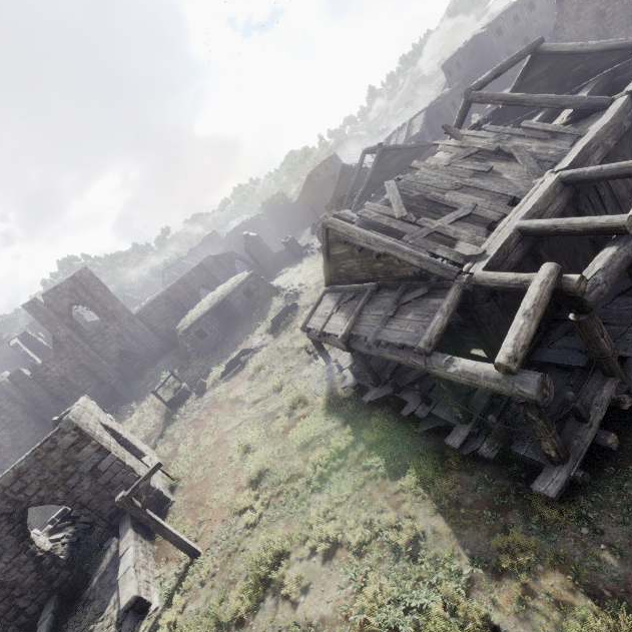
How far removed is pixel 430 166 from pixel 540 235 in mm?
5367

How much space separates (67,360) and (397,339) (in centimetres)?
3189

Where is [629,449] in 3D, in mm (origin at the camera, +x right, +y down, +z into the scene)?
(6593, 2799, 6751)

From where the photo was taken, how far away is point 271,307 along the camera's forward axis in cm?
2745

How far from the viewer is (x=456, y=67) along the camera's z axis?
42382 millimetres

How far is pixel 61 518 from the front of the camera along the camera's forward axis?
16620 mm

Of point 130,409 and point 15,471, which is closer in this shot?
point 15,471

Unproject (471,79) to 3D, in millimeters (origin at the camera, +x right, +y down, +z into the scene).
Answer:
(21436, -32679, 44356)

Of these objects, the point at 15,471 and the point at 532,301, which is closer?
the point at 532,301

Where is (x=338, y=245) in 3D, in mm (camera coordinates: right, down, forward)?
(863, -2764, 12614)

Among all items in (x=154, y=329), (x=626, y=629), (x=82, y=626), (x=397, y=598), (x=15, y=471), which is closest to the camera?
(x=626, y=629)

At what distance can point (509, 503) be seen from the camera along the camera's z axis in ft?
22.8

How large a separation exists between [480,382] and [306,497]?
7.02m

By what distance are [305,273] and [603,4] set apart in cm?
3183

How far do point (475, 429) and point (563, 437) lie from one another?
80.8 inches

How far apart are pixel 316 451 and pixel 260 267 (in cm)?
2960

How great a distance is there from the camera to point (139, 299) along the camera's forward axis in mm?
57289

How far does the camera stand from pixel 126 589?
31.4ft

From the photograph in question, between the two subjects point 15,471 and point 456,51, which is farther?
point 456,51

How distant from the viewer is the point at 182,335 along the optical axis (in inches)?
1040

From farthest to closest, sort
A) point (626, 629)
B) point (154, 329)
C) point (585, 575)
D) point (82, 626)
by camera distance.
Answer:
1. point (154, 329)
2. point (82, 626)
3. point (585, 575)
4. point (626, 629)

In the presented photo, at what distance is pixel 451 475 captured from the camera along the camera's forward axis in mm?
8377

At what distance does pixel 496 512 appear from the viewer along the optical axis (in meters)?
7.01
